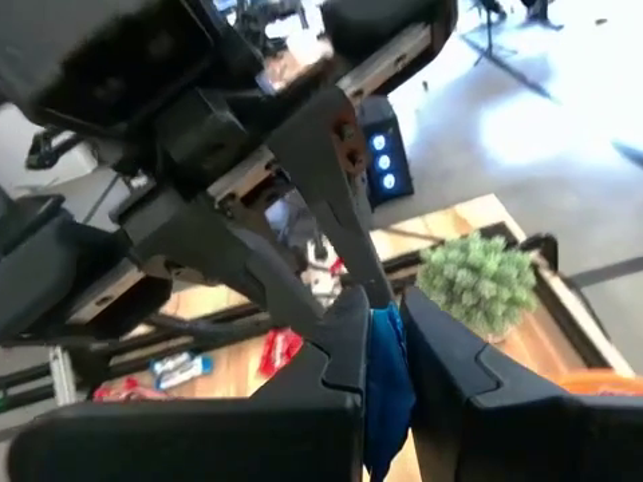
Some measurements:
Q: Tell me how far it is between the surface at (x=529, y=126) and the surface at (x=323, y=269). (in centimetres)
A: about 245.0 centimetres
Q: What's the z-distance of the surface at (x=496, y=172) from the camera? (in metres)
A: about 2.383 metres
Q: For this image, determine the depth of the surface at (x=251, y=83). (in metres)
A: about 0.151 metres
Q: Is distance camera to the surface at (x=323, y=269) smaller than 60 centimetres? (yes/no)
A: no
